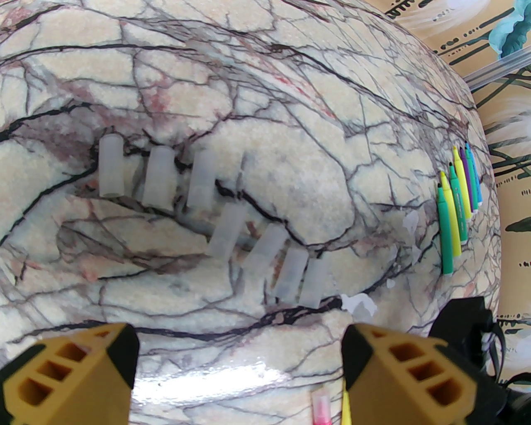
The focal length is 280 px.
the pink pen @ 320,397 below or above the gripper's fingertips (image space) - below
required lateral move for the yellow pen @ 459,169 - right
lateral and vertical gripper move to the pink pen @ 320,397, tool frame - right: 7.1 cm and down: 14.0 cm
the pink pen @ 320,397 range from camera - 17.7 cm
